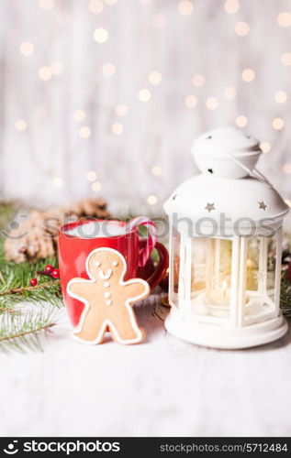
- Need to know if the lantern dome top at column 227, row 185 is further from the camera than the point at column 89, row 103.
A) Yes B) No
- B
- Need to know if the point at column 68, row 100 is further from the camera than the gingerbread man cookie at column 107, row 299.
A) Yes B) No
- A
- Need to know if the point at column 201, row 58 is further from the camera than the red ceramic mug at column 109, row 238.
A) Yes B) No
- A
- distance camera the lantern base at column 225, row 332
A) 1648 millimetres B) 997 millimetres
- B
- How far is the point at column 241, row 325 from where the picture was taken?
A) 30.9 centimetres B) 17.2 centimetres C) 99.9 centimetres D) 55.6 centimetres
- C
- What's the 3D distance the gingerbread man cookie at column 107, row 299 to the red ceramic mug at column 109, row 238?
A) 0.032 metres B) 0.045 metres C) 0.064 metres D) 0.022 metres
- C
